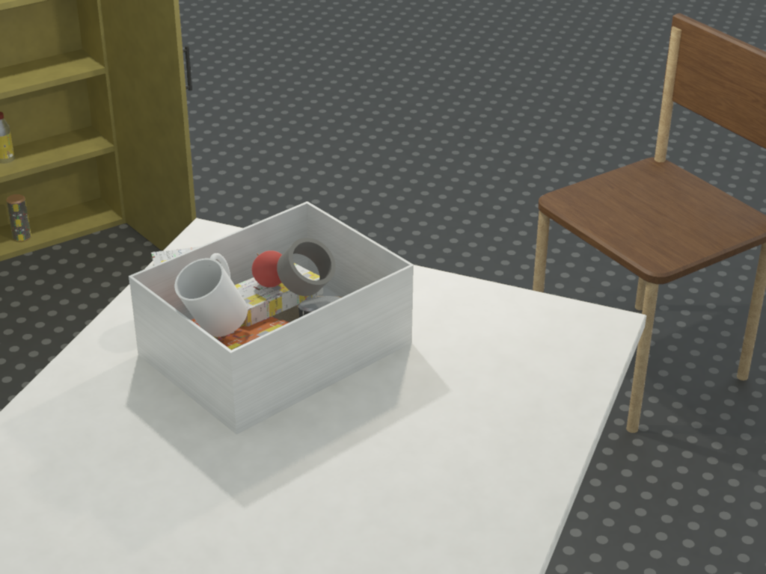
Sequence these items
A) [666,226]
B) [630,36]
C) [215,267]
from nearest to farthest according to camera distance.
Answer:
[215,267], [666,226], [630,36]

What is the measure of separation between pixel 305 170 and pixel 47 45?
935 mm

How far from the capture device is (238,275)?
252.3cm

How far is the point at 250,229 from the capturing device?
98.24 inches

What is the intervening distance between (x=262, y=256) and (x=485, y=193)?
6.361ft

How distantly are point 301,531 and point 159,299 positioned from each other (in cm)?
49.2

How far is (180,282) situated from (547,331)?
0.693 meters

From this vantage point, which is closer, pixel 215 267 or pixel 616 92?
pixel 215 267

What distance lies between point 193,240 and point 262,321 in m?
0.455

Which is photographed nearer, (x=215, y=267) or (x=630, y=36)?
(x=215, y=267)

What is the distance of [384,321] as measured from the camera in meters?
2.397

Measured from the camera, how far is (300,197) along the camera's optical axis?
421.3 centimetres

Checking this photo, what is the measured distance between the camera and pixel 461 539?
204.9cm

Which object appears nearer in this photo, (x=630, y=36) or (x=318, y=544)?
(x=318, y=544)

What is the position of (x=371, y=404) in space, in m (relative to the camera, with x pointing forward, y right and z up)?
(2.324, -0.020, -0.204)

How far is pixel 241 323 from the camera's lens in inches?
91.32

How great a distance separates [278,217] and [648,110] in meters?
2.535

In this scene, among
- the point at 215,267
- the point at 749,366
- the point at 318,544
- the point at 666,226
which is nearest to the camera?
the point at 318,544

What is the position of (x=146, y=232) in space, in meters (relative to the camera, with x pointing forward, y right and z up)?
(3.982, -0.701, 0.161)

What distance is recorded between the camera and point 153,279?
2.384 meters

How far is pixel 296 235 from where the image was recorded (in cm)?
258.5

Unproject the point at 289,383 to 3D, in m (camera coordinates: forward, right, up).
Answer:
(2.290, -0.160, -0.164)

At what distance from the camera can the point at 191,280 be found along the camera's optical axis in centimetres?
231.3
